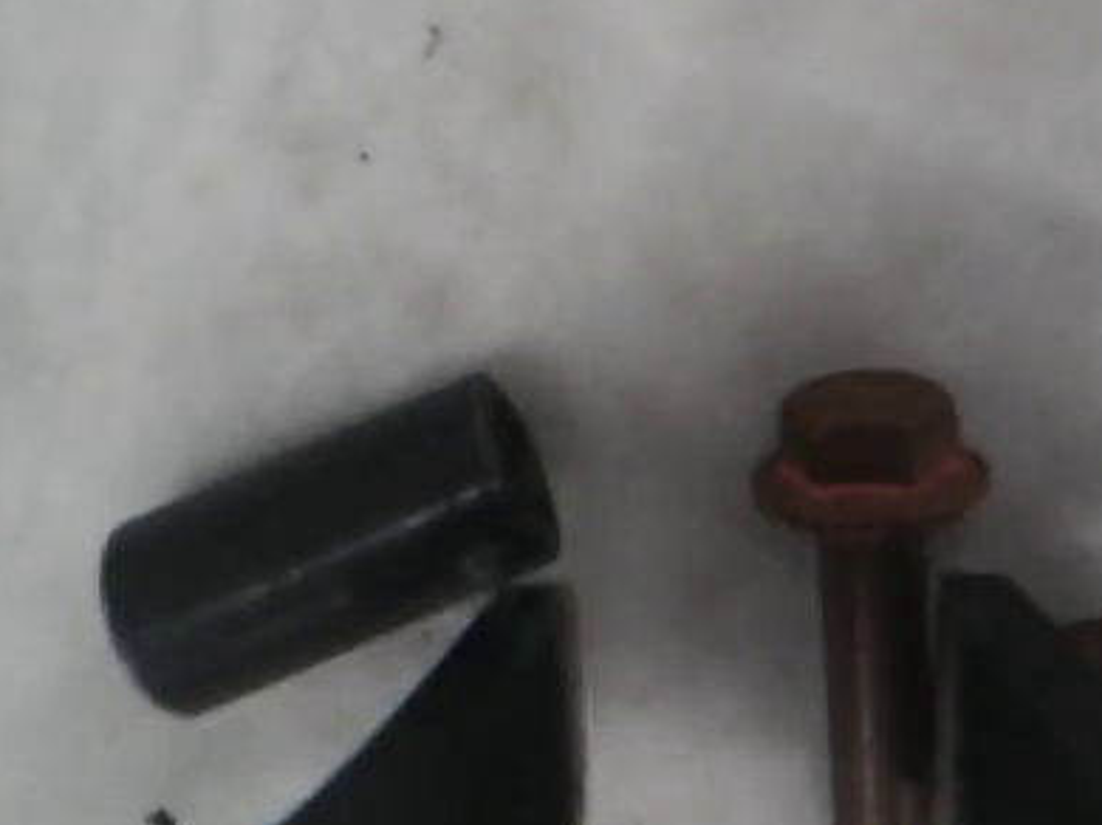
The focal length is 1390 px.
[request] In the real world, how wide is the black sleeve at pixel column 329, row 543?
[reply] 0.016 m
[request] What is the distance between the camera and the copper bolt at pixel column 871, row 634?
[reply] 0.118 m
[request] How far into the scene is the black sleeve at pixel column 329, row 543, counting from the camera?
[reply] 0.110 m
